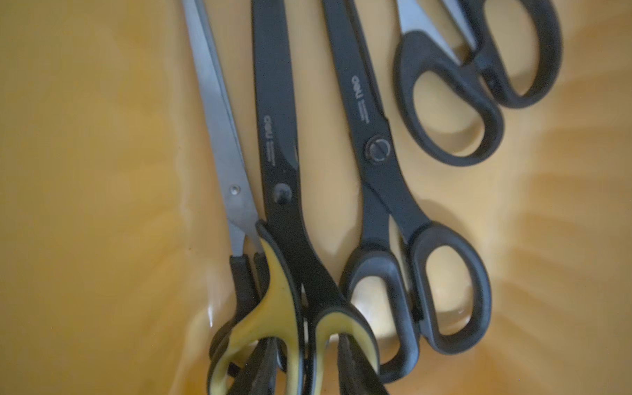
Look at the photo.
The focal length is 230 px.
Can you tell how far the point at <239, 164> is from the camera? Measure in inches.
Approximately 3.3 inches.
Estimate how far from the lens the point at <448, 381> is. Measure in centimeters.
Estimated at 11.3 centimeters.
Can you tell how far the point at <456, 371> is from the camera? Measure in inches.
4.5 inches from the camera.
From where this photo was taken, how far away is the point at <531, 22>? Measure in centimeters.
Around 8.7 centimeters.
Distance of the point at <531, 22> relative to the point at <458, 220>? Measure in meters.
Roughly 0.070 meters in a straight line.
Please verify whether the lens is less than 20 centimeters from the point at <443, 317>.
Yes
